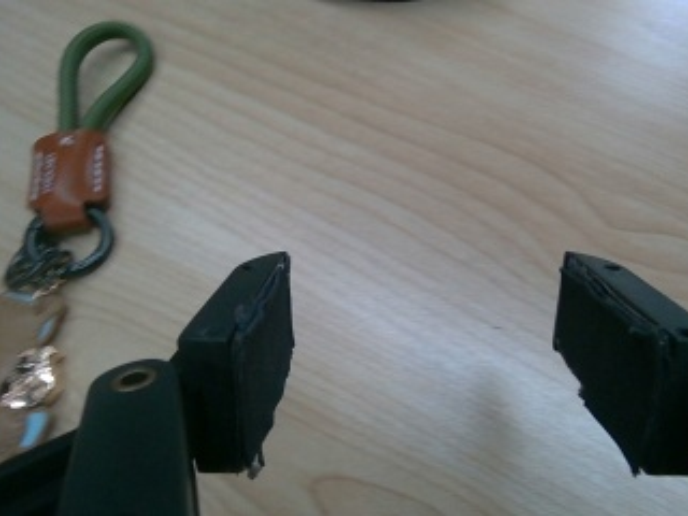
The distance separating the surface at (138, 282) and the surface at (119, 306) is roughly 0.4 inches.
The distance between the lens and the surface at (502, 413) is 5.2 inches.
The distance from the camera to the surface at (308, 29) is 8.5 inches.
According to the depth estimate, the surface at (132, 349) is 6.1 inches from the camera.
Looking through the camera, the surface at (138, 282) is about 6.5 inches away.
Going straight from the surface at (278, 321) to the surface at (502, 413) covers 3.1 inches.
